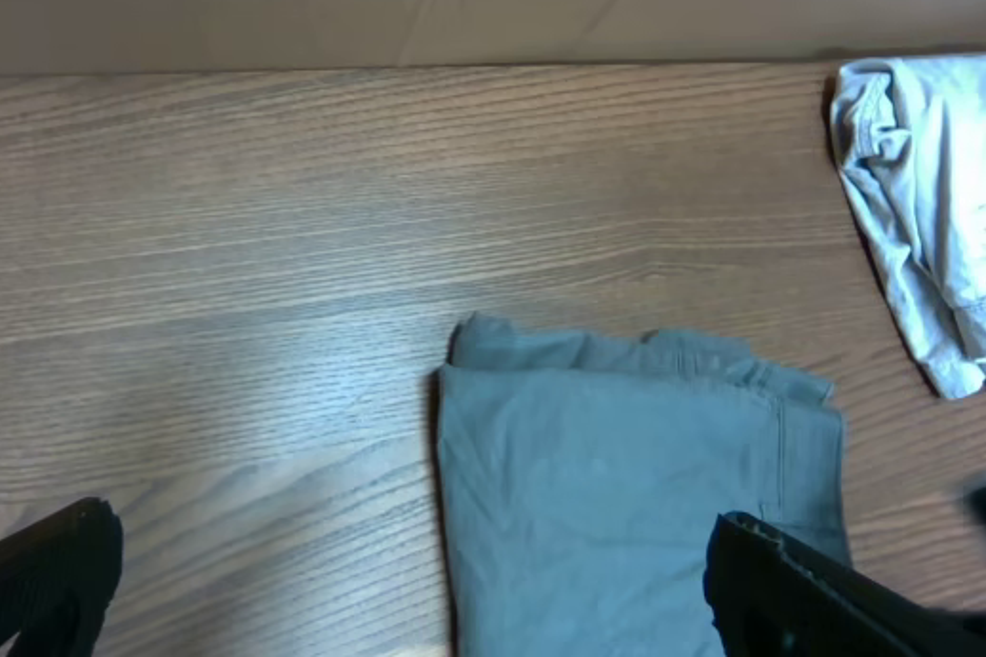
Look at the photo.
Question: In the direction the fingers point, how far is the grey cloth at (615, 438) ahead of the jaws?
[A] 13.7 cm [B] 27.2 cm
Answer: B

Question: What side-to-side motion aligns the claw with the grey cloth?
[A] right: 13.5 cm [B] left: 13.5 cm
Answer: A

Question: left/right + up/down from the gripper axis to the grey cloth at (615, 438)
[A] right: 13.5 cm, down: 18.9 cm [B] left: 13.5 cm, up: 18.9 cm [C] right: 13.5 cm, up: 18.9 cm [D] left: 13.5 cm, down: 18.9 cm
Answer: A

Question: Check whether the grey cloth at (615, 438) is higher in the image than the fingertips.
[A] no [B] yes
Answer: B

